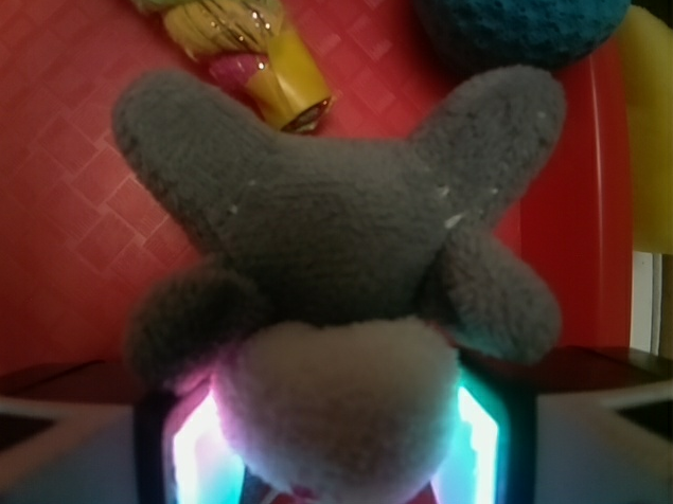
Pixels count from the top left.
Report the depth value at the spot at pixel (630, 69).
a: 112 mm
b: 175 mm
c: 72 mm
c
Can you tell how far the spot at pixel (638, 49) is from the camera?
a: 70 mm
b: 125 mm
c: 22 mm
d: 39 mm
a
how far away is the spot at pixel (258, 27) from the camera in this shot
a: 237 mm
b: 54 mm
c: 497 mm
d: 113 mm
b
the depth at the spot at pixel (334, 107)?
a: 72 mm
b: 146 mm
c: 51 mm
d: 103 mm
a
